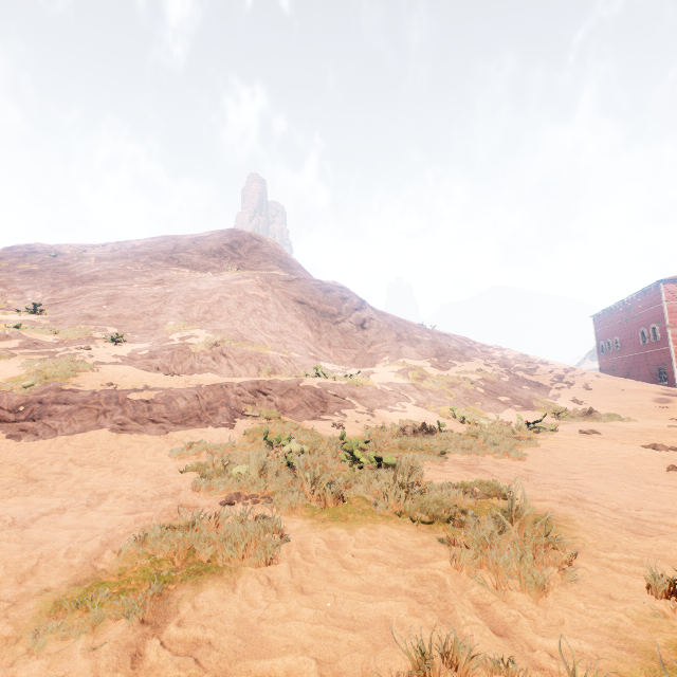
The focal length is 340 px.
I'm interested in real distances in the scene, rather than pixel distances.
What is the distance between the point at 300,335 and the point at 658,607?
1786 cm

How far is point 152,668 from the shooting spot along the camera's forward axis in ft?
5.38

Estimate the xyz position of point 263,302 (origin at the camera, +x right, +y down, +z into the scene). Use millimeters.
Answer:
(-4479, -2192, 20328)

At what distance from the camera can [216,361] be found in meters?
12.7

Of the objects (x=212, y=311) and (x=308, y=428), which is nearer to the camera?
(x=308, y=428)

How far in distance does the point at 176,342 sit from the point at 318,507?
11.4 m

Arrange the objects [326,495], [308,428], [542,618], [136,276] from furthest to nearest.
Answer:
[136,276] → [308,428] → [326,495] → [542,618]

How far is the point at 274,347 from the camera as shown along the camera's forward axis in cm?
1634

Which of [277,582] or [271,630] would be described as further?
[277,582]

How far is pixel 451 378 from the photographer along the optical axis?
56.3 feet

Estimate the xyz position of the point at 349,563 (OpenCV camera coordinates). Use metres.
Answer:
(0.09, 1.74, 2.62)

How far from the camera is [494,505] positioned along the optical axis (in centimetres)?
392

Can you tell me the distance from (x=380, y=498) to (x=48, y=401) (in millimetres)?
8518

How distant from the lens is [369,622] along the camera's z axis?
1.96 meters

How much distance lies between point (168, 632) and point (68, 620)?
2.12 feet

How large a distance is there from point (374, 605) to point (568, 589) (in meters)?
1.32

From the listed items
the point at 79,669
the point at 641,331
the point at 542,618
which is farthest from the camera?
the point at 641,331

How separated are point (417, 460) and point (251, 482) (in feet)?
7.62

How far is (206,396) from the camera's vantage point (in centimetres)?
965

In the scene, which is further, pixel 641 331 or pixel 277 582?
pixel 641 331

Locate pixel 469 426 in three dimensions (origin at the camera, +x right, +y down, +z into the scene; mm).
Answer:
(4092, 2766, 10602)

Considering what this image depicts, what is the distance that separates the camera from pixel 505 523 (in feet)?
10.3

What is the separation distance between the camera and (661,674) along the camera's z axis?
1555mm
